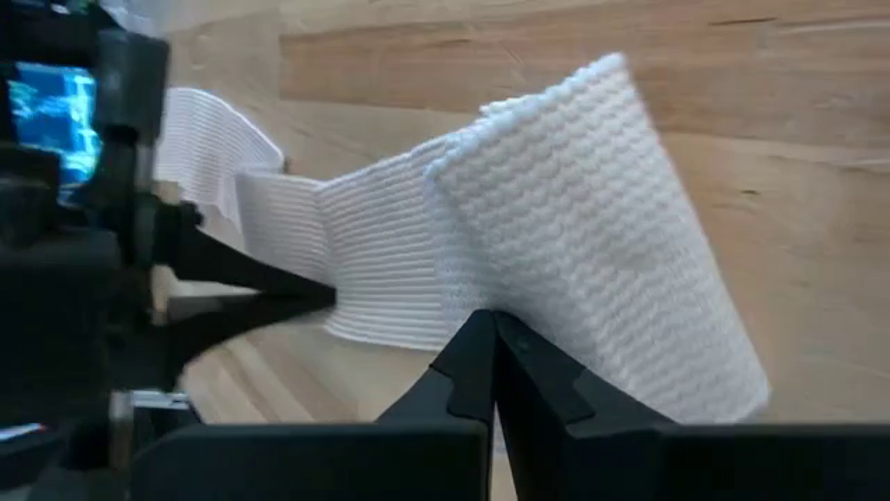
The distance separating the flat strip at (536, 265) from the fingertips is 0.8 in.
